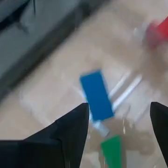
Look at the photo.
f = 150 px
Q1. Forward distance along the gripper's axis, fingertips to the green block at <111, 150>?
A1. 4.9 cm

